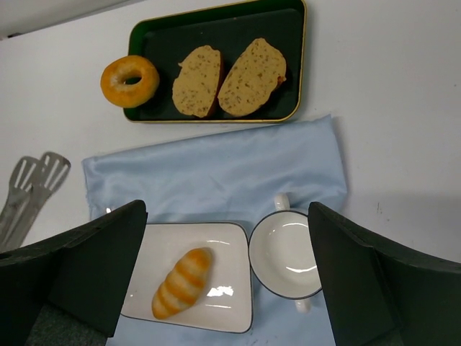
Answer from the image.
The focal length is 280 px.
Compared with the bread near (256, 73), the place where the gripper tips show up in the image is lower.
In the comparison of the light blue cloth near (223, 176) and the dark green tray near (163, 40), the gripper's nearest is the light blue cloth.
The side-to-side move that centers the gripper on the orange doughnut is 19 centimeters to the left.
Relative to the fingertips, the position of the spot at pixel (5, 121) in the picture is higher.
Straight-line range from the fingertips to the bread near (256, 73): 29 centimeters.
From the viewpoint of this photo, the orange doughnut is 46 centimeters away.
